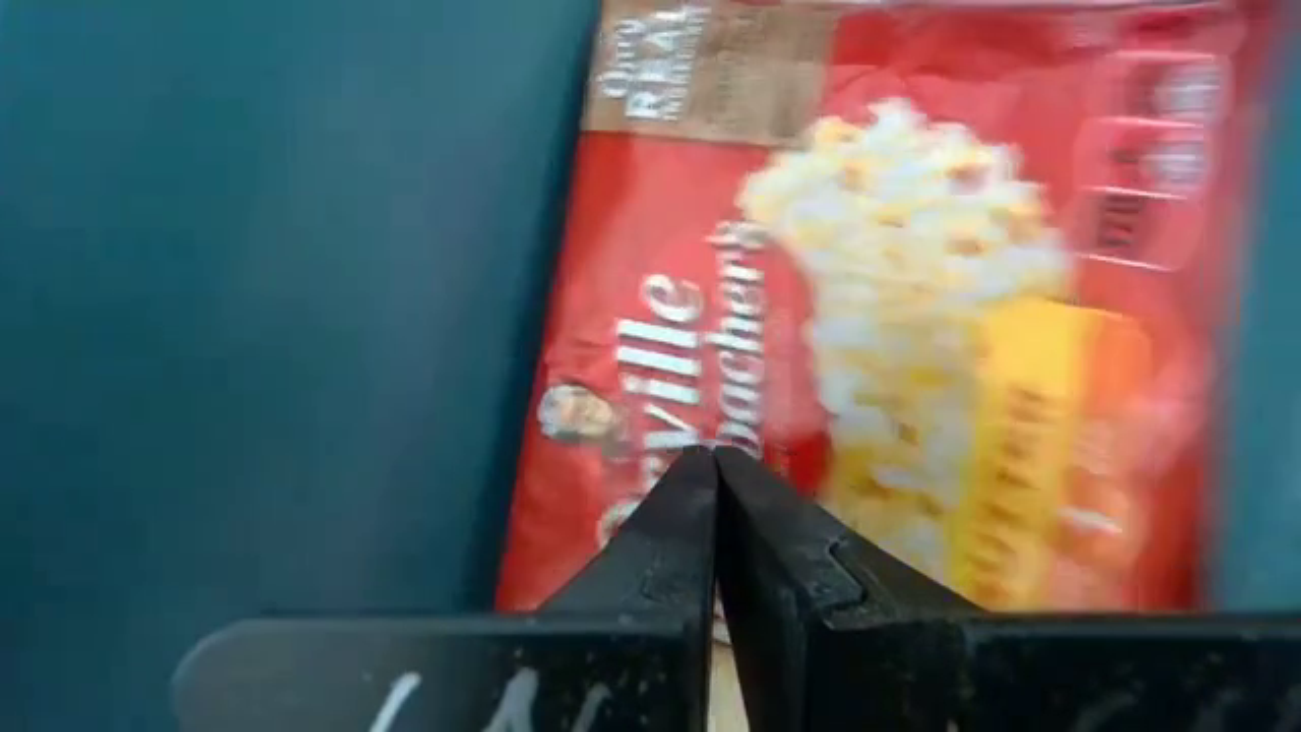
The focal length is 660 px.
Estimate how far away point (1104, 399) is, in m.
0.100
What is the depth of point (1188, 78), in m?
0.101
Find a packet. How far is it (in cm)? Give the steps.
Position in the image: (901, 255)
Endpoints: (550, 304), (1229, 307)
Apparent size = √((1229 − 550)² + (307 − 304)²) = 679 px
True size ≈ 11.1 cm
Depth = focal length × true size ÷ apparent size = 660 × 11.1 ÷ 679 = 10.8 cm
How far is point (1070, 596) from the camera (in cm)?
9.8
